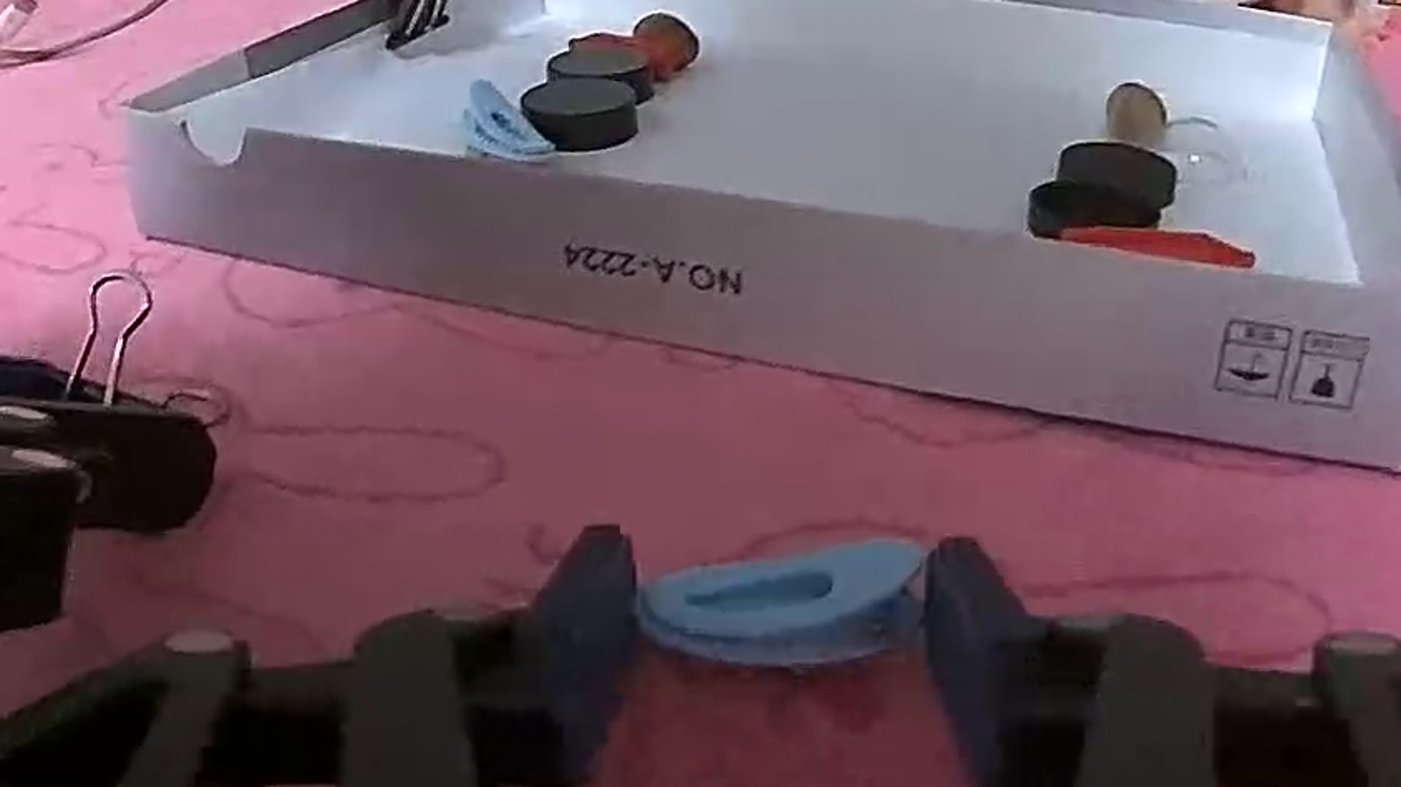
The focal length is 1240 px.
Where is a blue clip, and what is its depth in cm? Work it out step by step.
Position in the image: (778, 608)
Endpoints: (779, 553), (798, 670)
Size in the image = sqrt((798 - 779)^2 + (670 - 553)^2) = 119 px
True size: about 1.6 cm
Depth = focal length * true size / size in the image = 1240 * 1.6 / 119 = 16.7 cm
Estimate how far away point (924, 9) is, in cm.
43.3
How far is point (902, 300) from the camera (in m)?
0.228
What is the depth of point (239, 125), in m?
0.315
